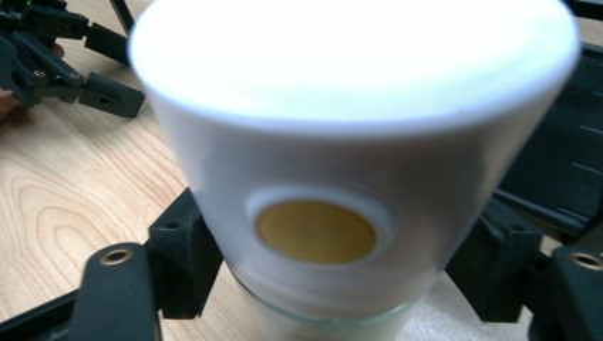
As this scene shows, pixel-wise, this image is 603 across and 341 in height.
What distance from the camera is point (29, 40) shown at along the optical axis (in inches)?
7.52

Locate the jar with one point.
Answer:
(347, 142)
